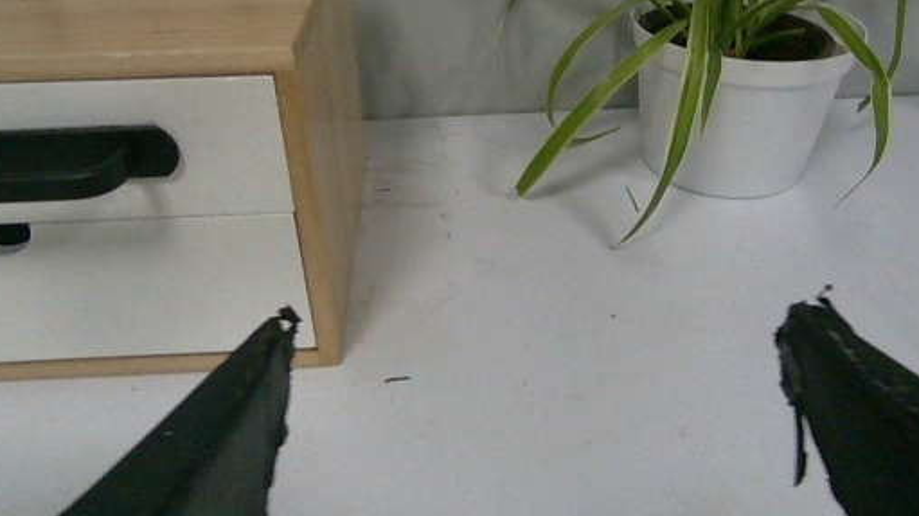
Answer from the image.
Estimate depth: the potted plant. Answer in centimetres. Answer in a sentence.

The potted plant sits about 49.4 cm away.

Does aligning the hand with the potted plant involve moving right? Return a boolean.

True

